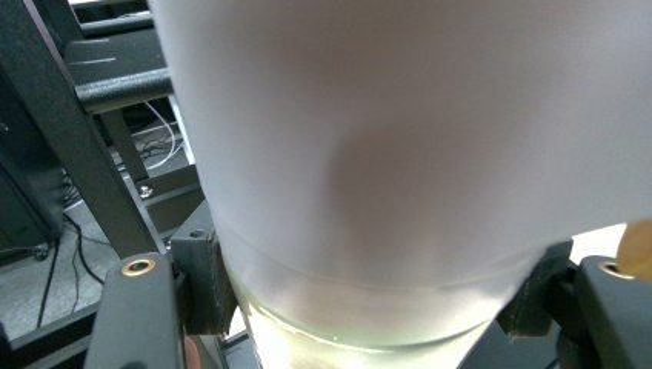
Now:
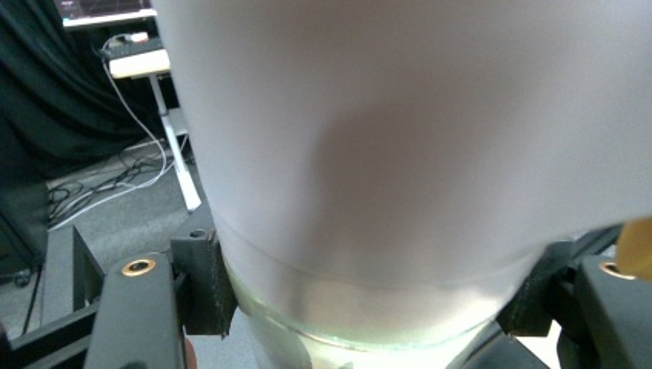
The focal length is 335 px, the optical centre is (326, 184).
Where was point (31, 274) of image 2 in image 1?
[49, 248]
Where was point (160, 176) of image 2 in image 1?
[169, 157]
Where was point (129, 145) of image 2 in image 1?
[140, 129]
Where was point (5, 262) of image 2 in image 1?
[24, 236]
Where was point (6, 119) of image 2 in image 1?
[21, 104]
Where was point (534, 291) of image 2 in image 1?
on the gripper
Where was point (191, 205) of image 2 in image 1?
hidden
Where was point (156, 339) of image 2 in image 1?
on the gripper
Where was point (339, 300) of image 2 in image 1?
moved
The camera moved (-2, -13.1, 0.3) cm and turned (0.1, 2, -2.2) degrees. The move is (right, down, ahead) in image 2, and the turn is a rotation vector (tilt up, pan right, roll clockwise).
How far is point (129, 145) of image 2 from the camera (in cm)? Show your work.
Match in image 1: (140, 129)
Lens distortion: small
Corrected for the turn = (140, 129) rotated by (-0.1, -2, 2.2) degrees = (127, 121)
Disparity in y = 121 − 145 = -24 px
Pixels from centre = 121 − 184 = -63 px
Depth = (focal length × move down − pixels from centre × move ahead) / disparity = (335 × (-13.1) − (-63) × 0.3) / (-24) = (-4388.5 − (-18.9)) / (-24) = -4369.6 / (-24) = 182.1 cm
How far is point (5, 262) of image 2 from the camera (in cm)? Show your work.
Match in image 1: (24, 236)
Lens distortion: small
Corrected for the turn = (24, 236) rotated by (-0.1, -2, 2.2) degrees = (0, 226)
Disparity in y = 226 − 262 = -36 px
Pixels from centre = 226 − 184 = 42 px
Depth = (focal length × move down − pixels from centre × move ahead) / disparity = (335 × (-13.1) − 42 × 0.3) / (-36) = (-4388.5 − 12.6) / (-36) = -4401.1 / (-36) = 122.3 cm
